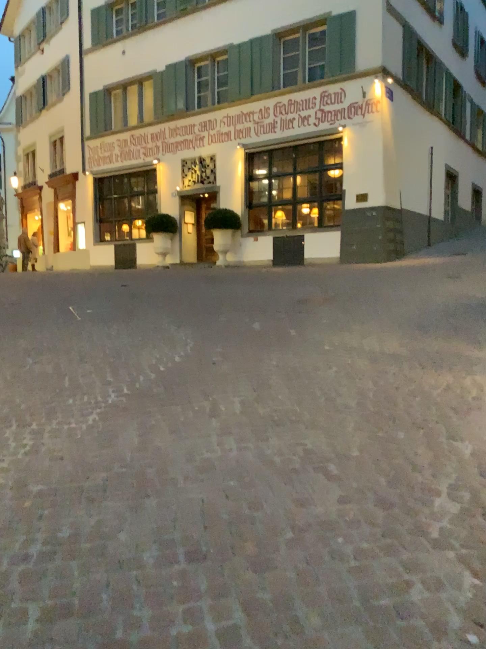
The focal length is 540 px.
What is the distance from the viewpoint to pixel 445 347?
488 cm

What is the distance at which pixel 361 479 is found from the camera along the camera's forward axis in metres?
2.62

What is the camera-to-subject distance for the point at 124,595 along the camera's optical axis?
72.5 inches

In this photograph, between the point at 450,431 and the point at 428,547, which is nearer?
the point at 428,547

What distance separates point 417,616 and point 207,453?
1442 millimetres

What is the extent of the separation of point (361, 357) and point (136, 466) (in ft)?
8.22

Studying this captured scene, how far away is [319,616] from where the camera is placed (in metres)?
1.73

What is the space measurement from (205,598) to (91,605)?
0.38 m

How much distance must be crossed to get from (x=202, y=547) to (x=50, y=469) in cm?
110

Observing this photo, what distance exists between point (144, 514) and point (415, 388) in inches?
91.1

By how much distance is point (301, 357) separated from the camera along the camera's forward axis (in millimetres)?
4773

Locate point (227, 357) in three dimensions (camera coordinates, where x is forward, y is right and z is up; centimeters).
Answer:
(486, -13, -36)

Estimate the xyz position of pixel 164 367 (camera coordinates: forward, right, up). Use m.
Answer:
(4.57, -0.66, -0.43)

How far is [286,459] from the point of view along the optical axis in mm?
2863

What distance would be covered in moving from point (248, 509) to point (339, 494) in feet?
1.45

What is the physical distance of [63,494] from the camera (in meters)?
2.53

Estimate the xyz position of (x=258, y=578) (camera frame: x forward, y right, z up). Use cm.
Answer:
(192, 6, -93)

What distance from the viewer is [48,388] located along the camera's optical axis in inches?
161

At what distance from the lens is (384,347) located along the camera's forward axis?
16.2 feet
